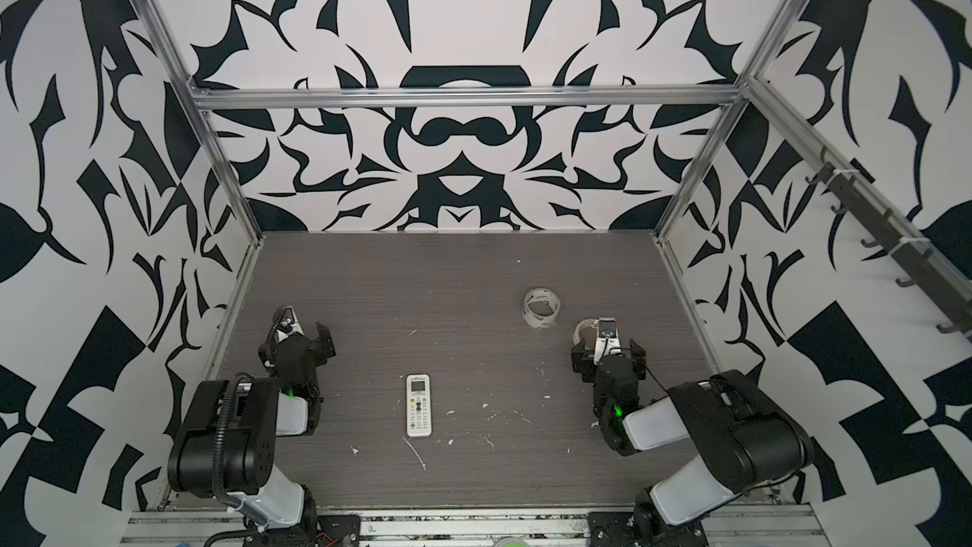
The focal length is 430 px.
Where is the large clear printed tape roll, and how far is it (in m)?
(535, 320), 1.008 m
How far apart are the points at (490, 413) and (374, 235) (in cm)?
60.8
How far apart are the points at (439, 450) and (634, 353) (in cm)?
43.4
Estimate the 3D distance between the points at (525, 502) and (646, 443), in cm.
26.6
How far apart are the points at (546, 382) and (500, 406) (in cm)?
12.1
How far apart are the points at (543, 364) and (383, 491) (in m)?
0.430
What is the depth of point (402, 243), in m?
1.235
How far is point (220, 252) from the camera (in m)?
1.104
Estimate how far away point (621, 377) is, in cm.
71.3
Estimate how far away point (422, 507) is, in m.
0.799
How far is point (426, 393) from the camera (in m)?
0.906
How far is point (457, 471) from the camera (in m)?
0.833
